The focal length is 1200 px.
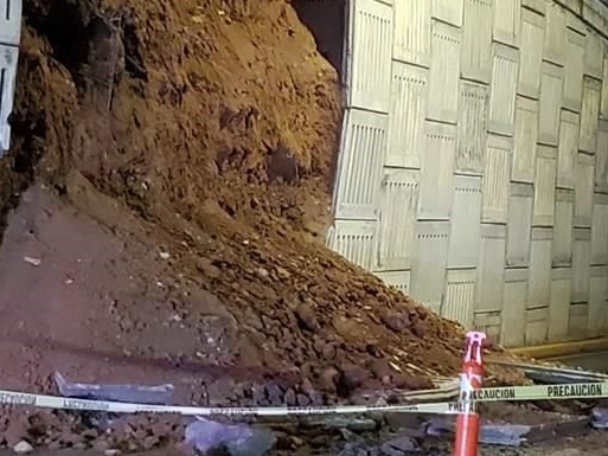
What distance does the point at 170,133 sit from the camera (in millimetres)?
12972

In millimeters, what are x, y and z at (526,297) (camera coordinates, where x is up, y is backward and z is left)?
(-1108, -19389, -3530)

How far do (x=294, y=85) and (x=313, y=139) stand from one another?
69cm

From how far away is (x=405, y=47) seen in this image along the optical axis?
15733 mm

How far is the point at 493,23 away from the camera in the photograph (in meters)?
17.9

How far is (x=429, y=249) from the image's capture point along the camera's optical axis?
1652 centimetres

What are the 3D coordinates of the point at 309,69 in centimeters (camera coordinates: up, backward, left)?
(194, -1472, -7)

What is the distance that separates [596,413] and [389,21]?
20.5 feet

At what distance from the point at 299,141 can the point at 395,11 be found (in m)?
2.33

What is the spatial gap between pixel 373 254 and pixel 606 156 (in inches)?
340

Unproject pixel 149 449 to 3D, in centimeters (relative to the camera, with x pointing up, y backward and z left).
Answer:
(-159, -861, 111)

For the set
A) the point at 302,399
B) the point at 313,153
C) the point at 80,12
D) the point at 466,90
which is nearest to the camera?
the point at 302,399

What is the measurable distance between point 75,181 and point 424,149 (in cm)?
638

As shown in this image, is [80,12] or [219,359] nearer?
[219,359]

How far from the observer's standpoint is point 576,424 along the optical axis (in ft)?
35.3

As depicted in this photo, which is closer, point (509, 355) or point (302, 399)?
point (302, 399)

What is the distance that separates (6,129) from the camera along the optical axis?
33.2 feet

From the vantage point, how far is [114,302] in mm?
10005

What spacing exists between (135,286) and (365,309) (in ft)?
11.0

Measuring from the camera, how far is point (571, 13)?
2053 cm

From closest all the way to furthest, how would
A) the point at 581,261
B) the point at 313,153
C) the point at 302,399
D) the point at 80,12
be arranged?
the point at 302,399, the point at 80,12, the point at 313,153, the point at 581,261

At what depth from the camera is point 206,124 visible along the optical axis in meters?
13.6
